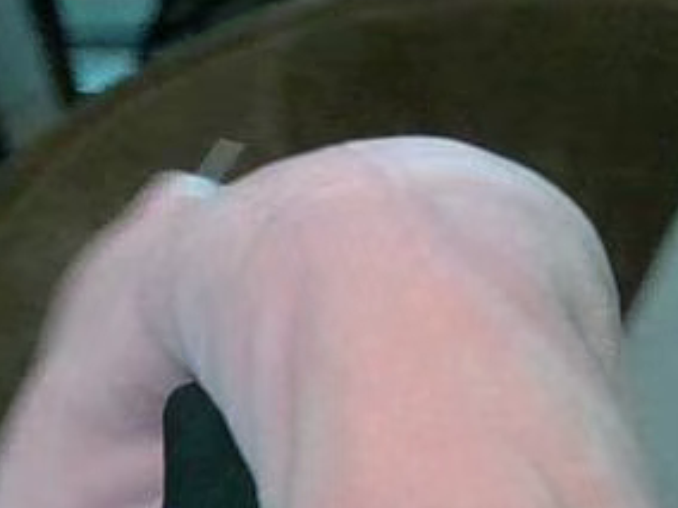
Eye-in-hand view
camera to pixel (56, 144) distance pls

71.7 cm.

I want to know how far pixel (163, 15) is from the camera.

107.7 cm.

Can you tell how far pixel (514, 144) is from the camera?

62.4 cm.

